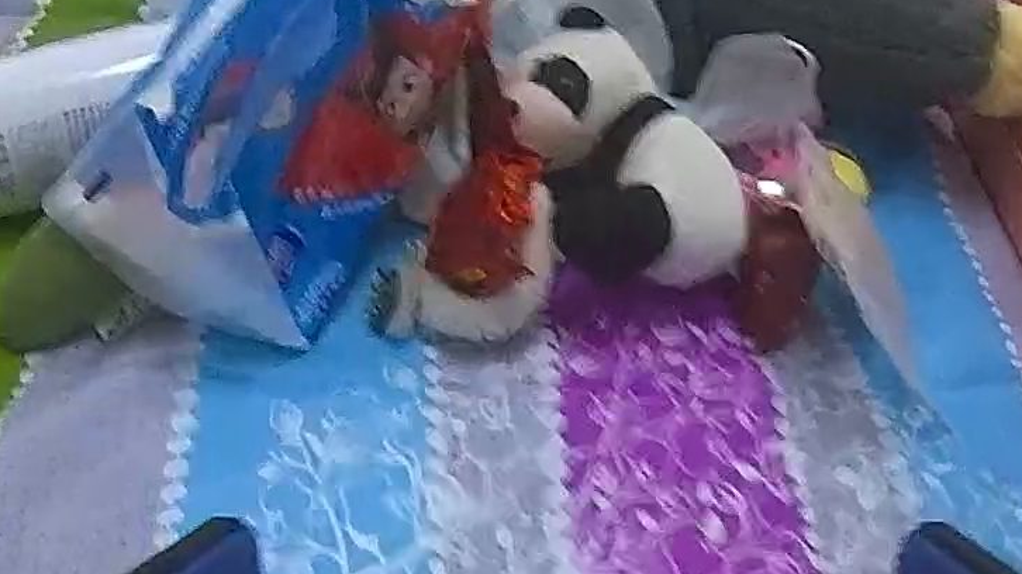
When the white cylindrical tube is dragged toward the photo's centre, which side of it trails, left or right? left
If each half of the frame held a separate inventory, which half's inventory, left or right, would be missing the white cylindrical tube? right
